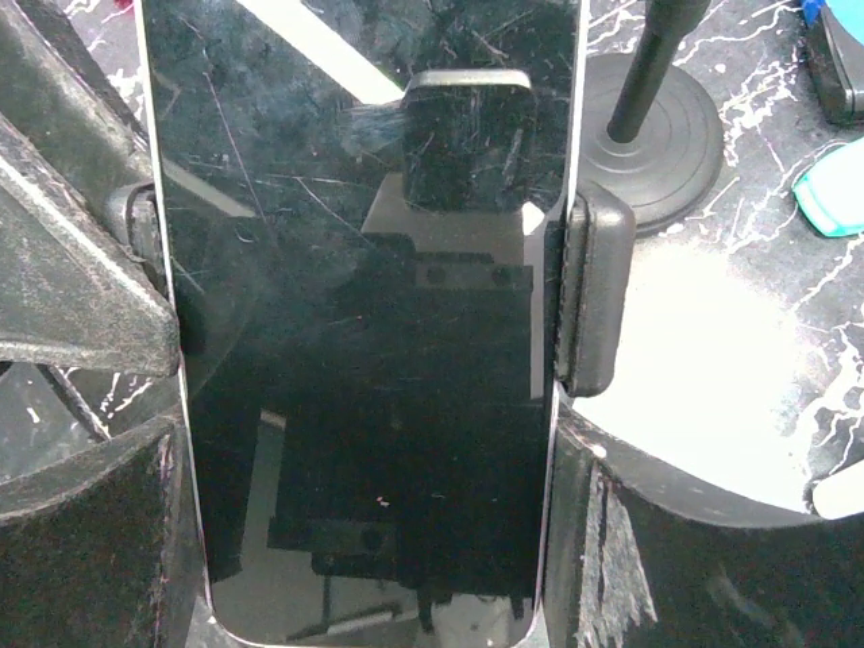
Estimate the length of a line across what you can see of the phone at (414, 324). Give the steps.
Physical size ≈ 6.5 cm
Edge pixels: (181, 324), (556, 324)
Size in pixels = 556 - 181 = 375 px
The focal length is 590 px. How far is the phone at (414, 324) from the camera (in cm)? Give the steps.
Depth = focal length * physical size / size in pixels = 590 * 6.5 / 375 = 10.2 cm
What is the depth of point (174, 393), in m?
0.351
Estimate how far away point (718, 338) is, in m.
0.308
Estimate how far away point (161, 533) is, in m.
0.101
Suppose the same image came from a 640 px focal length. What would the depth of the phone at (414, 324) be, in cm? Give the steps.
Depth = focal length * physical size / size in pixels = 640 * 6.5 / 375 = 11.1 cm
